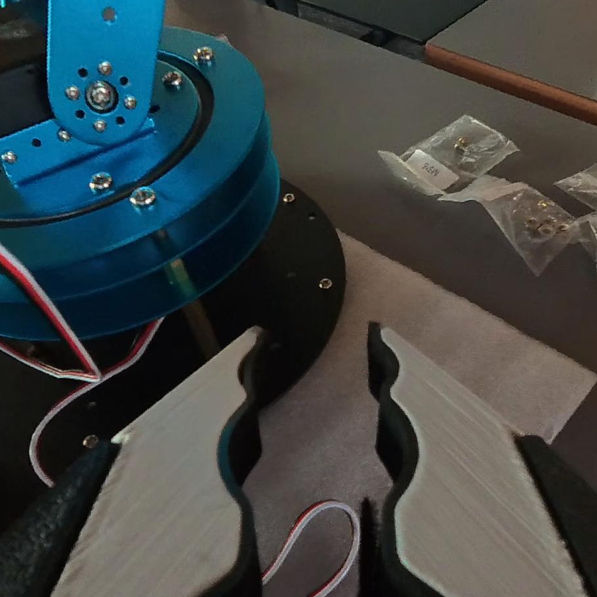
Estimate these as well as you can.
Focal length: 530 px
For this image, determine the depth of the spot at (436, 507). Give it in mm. About 75 mm.
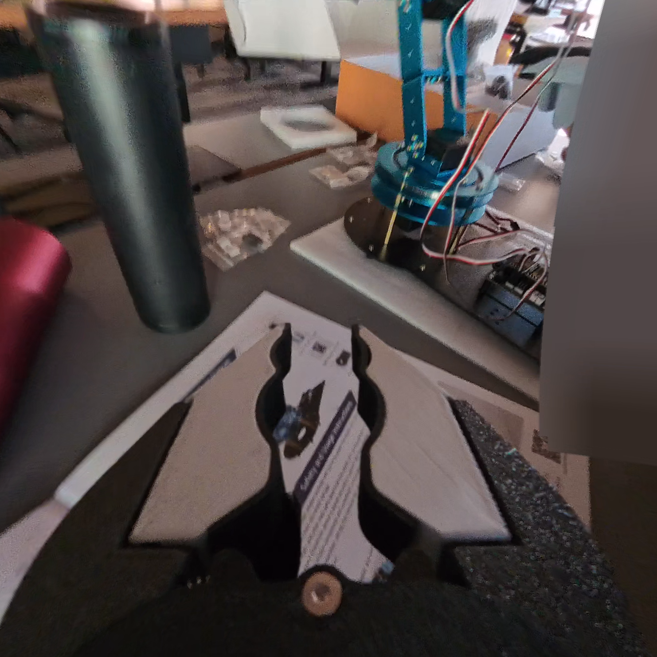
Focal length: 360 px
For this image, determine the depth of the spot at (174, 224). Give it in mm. About 224 mm.
